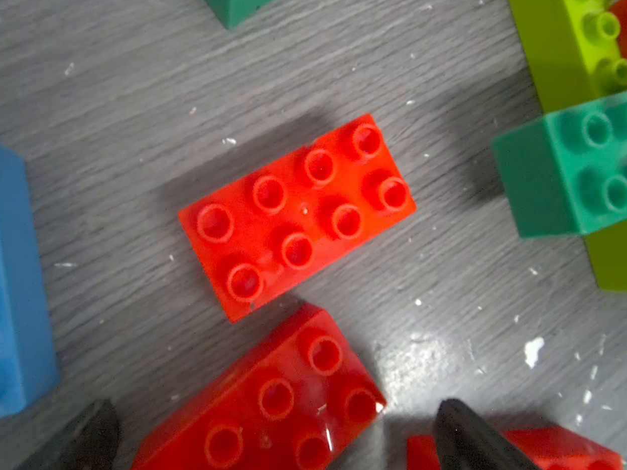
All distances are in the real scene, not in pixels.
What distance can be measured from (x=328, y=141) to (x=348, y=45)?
4.8 centimetres

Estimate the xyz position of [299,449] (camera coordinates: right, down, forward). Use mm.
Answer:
(-4, 48, 81)

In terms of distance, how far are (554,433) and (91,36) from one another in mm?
197

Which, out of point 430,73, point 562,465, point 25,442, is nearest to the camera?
point 25,442

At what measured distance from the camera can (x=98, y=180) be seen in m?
0.093

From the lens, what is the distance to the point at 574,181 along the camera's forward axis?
10.1cm

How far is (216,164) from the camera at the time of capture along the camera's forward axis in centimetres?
10.5

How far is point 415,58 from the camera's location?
13.2 centimetres

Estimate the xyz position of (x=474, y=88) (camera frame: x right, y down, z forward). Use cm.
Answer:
(6.1, -5.3, 13.9)

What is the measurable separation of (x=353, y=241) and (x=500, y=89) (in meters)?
0.094

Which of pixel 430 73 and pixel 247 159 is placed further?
pixel 430 73

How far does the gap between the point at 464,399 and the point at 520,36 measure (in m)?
0.135

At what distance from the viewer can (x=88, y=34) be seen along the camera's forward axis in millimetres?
96

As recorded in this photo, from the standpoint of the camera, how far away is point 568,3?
5.14 inches

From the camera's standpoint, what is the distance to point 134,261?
0.095 m

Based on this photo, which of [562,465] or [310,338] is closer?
[310,338]

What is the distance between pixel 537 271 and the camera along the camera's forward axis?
14.0 cm

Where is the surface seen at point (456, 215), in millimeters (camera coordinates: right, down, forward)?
(51, -7, 131)

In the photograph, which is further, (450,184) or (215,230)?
(450,184)

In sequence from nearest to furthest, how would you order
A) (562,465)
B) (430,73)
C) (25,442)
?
1. (25,442)
2. (562,465)
3. (430,73)

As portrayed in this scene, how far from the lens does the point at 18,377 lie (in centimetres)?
6.8

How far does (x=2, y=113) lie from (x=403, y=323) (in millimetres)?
140

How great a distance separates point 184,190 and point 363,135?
0.056 metres
